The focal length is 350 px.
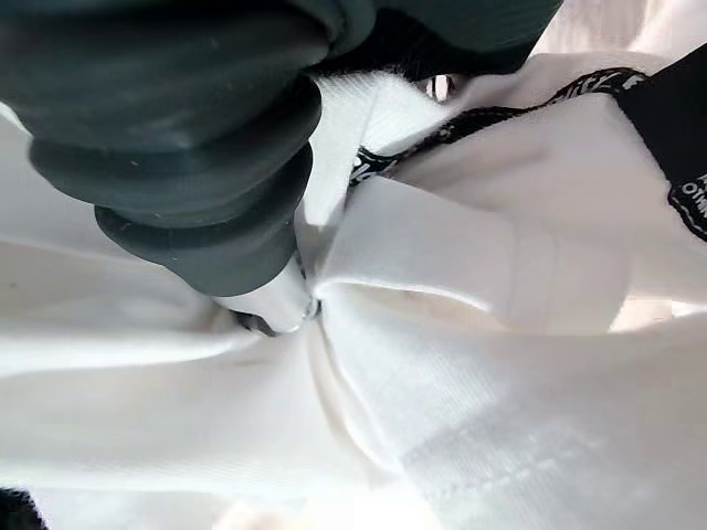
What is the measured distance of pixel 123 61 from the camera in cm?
3.3

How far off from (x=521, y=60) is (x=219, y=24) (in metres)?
0.07

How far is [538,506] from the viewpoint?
0.07 m

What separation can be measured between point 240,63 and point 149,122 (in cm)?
1.2

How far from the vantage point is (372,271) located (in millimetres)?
75

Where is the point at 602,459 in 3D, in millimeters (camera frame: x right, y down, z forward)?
(53, 36, 71)

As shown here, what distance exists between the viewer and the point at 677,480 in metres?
0.07

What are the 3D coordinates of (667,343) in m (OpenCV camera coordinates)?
(0.081, 0.016, 0.086)

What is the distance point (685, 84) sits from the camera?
0.10 m

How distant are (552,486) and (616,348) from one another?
3.9 centimetres

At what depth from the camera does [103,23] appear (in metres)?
0.03

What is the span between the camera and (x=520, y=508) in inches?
2.91

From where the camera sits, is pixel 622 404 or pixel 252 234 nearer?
pixel 252 234

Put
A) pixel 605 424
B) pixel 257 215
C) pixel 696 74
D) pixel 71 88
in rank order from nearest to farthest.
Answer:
pixel 71 88, pixel 257 215, pixel 605 424, pixel 696 74

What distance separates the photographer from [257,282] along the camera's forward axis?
0.07 metres

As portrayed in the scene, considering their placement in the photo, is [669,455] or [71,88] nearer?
[71,88]

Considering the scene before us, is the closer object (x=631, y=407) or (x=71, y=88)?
(x=71, y=88)

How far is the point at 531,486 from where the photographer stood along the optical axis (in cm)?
7.4

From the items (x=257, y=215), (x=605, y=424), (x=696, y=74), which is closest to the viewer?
(x=257, y=215)

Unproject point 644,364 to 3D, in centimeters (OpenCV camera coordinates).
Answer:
(7.3, 2.0, 8.4)

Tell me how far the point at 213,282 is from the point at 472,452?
0.07m

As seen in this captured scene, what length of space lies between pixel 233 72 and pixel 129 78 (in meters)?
0.01
